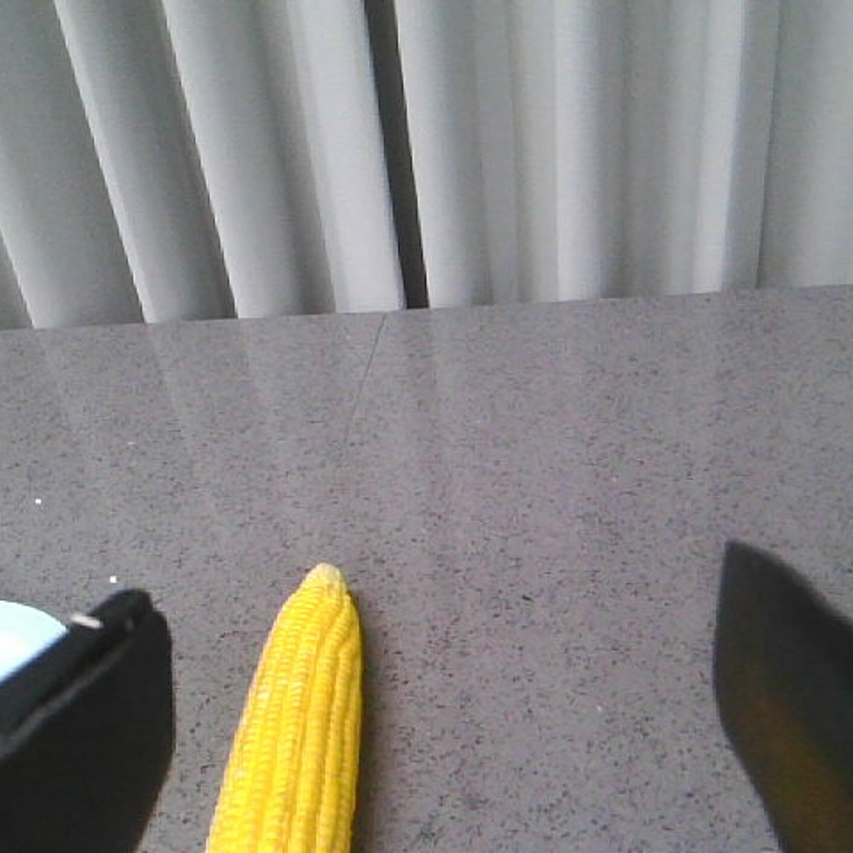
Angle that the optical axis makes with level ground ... 33°
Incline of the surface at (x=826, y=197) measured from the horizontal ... 88°
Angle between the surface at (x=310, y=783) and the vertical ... 54°
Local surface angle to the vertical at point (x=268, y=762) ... 88°
